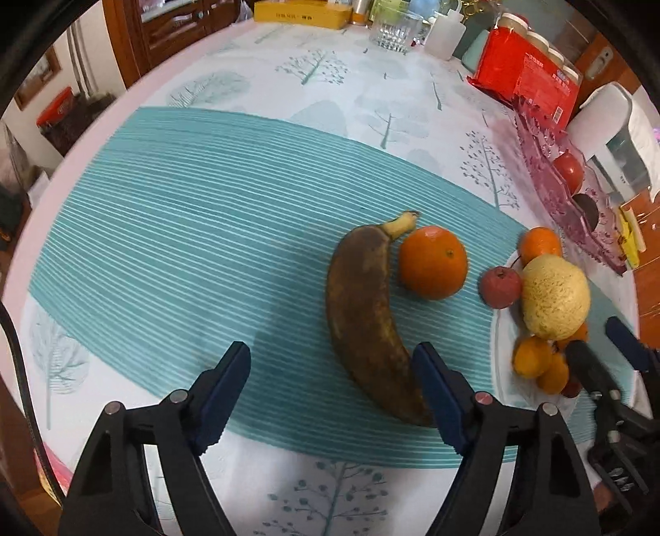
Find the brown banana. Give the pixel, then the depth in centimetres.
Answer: column 364, row 321, 11.8 cm
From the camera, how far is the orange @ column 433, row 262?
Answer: Looks like 13.0 cm.
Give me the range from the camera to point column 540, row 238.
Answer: The camera is 16.1 cm from point column 540, row 238.
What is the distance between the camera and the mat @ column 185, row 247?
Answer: About 14.3 cm from the camera.
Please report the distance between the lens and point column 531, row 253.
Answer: Depth: 16.6 cm.
